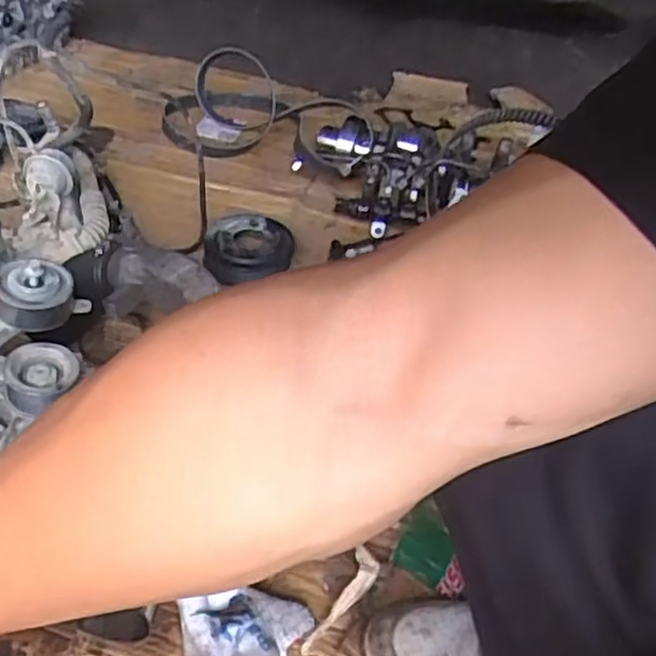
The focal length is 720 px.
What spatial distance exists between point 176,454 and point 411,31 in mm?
1418

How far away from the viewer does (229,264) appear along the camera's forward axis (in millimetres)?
896

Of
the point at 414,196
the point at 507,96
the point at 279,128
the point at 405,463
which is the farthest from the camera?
the point at 507,96

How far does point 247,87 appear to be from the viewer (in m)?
1.345

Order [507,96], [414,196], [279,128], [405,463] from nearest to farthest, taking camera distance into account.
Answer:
[405,463], [414,196], [279,128], [507,96]

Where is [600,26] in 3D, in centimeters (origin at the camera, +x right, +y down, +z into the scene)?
(56.3, -63.2, 159.2)

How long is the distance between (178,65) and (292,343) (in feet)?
3.959

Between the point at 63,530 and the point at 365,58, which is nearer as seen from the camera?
the point at 63,530

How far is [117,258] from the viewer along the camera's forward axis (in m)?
0.734

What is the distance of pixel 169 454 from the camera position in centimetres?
21.6

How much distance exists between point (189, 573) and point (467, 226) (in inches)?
5.40

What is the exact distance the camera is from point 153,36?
142.9cm

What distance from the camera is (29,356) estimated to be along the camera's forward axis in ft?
1.875

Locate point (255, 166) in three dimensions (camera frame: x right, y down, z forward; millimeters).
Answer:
(-113, -247, 1096)

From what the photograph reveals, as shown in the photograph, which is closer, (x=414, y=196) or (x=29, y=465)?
(x=29, y=465)

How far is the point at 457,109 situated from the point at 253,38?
2.000ft

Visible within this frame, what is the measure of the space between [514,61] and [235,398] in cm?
141.0

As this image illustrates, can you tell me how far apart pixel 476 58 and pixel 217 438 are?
1386 millimetres

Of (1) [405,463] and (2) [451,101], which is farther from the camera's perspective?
(2) [451,101]

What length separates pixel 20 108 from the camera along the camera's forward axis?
44.13 inches

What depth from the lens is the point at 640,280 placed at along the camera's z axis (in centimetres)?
19.0

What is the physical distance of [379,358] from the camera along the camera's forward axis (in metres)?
0.207

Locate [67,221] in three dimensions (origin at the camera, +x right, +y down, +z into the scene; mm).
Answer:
(-312, -128, 832)
